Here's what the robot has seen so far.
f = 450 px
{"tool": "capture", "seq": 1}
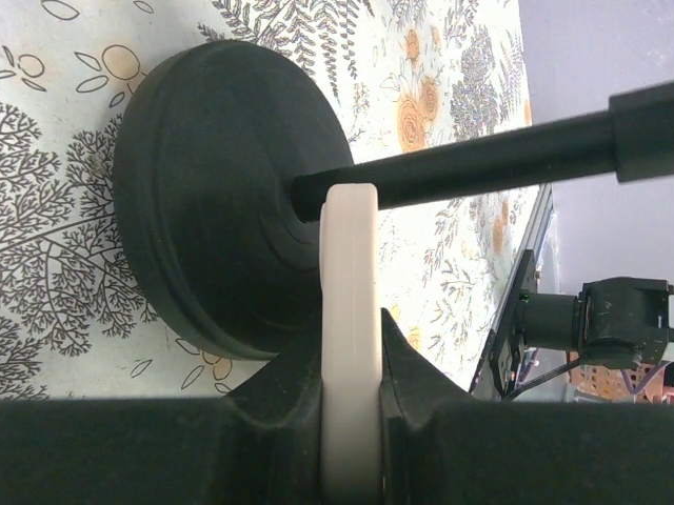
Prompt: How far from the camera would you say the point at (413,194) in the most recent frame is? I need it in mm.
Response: 125

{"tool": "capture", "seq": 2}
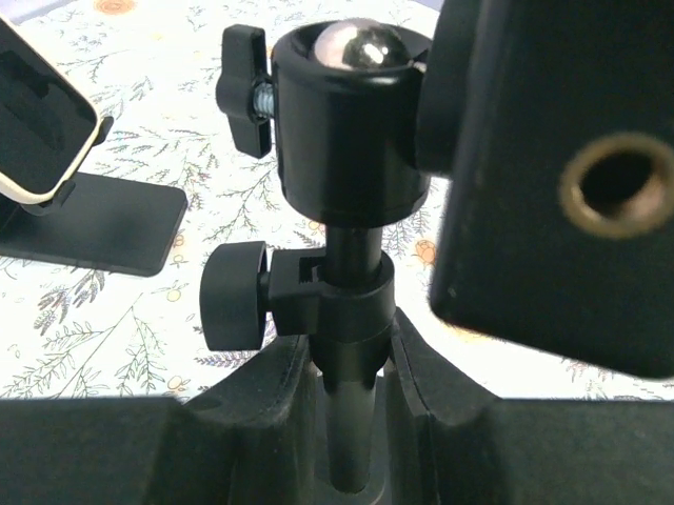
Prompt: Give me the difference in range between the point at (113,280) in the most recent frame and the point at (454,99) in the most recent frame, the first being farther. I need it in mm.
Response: 228

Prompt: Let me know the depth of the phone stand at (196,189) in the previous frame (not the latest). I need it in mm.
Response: 132

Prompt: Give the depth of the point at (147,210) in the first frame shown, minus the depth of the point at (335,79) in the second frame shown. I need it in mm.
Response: 57

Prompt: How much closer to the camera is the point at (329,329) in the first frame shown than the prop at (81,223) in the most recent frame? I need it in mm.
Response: 208

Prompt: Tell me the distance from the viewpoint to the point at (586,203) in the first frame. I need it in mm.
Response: 723

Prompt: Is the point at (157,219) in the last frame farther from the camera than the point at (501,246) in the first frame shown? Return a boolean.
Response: False

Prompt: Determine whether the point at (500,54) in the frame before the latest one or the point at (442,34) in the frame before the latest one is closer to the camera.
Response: point at (442,34) in the frame before the latest one

